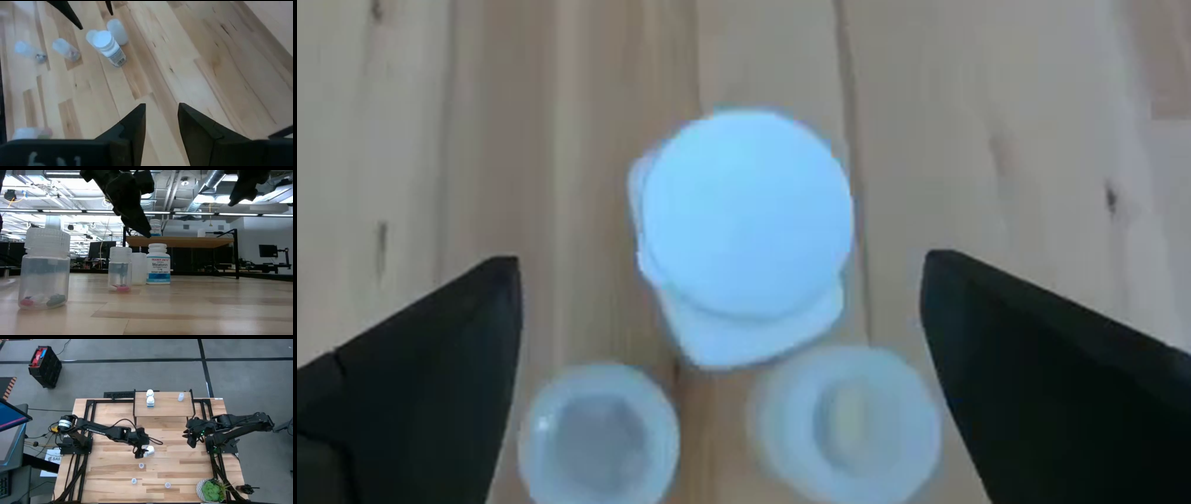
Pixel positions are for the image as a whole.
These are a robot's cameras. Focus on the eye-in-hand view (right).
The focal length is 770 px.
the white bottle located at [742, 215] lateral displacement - 6 mm right
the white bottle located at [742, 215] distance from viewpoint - 137 mm
